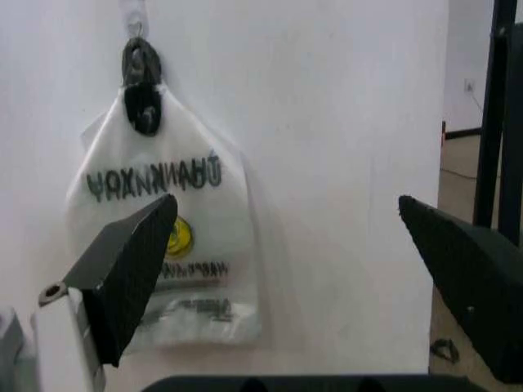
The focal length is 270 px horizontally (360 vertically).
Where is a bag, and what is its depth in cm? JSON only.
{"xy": [204, 300], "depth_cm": 51.5}
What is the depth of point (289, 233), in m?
0.516
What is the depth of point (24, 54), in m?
0.470
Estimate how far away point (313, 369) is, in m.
0.571
